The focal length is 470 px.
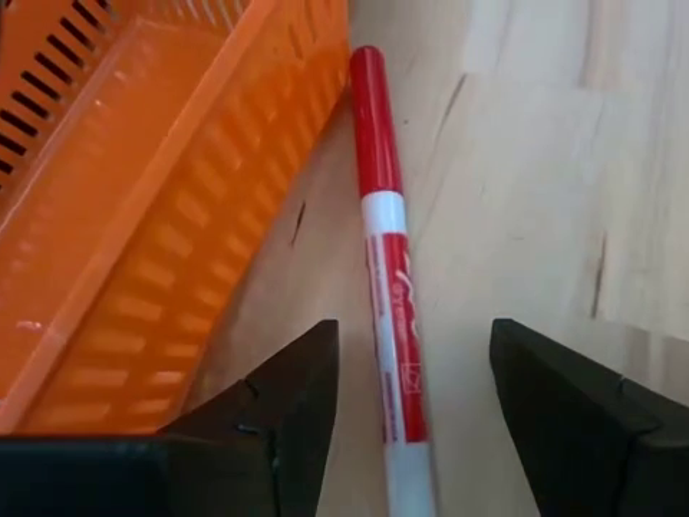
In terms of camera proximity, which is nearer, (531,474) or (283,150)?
(531,474)

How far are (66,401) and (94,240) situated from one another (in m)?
0.070

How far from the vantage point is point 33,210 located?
147 mm

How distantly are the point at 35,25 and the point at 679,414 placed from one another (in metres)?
0.187

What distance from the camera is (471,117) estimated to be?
0.382ft

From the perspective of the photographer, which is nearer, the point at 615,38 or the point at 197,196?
the point at 197,196

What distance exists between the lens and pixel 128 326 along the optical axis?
0.288 feet

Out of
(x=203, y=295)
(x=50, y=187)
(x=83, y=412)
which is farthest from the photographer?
(x=50, y=187)

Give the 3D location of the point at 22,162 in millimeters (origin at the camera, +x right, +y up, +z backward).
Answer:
(-99, 30, -150)

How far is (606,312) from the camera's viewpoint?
0.096m

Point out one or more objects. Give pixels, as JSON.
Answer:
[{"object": "orange bin", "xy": [118, 216]}]

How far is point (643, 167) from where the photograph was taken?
10.2 centimetres

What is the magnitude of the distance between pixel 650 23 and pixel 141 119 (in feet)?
0.471

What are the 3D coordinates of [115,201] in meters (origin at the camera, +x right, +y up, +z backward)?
(-0.066, 0.016, -0.139)

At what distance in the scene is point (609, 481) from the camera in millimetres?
61

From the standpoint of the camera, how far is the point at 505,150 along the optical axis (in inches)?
4.40

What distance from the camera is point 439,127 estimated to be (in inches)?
4.65

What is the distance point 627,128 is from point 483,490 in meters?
0.089
